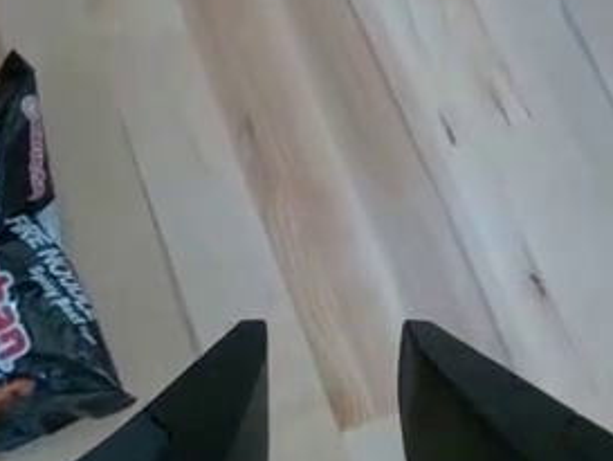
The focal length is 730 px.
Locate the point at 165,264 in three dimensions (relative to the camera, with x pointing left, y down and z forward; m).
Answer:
(0.064, 0.015, 0.319)

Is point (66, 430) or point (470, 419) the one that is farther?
point (66, 430)

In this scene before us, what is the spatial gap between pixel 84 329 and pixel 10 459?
8.4 centimetres

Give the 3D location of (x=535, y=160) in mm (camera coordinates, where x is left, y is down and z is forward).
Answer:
(-103, -31, 332)

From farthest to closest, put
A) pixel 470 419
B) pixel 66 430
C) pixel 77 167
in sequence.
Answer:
pixel 77 167 → pixel 66 430 → pixel 470 419

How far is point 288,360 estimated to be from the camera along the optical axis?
1.017ft

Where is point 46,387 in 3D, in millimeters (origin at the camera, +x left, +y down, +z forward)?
(94, 57, 254)

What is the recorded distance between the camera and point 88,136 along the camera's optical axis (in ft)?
1.090

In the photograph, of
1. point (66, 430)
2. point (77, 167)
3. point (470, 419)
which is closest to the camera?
point (470, 419)

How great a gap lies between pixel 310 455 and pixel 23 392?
0.119 m

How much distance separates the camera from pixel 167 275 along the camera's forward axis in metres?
0.318

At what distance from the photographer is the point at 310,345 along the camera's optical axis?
0.312 metres

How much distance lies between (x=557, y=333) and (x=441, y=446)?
0.248 metres

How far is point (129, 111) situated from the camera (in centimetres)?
33.5

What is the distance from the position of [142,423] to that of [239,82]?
11.17 inches

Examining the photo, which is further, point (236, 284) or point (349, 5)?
point (349, 5)

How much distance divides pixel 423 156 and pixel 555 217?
6.4cm

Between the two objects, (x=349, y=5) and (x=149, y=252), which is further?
(x=349, y=5)

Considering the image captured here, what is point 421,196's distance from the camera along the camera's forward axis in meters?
0.328

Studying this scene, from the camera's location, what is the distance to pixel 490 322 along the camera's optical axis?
1.035 ft

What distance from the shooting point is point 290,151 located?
0.332 m

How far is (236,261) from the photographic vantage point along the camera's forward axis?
32.0cm

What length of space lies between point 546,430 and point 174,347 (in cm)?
25.5
